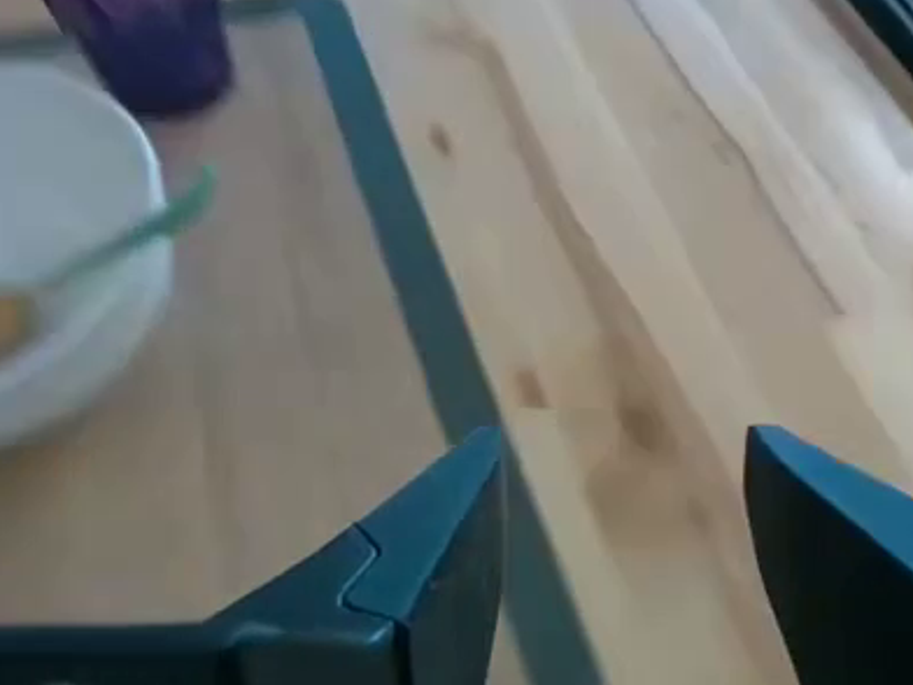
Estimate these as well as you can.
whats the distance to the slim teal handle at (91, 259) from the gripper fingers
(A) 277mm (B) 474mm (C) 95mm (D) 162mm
A
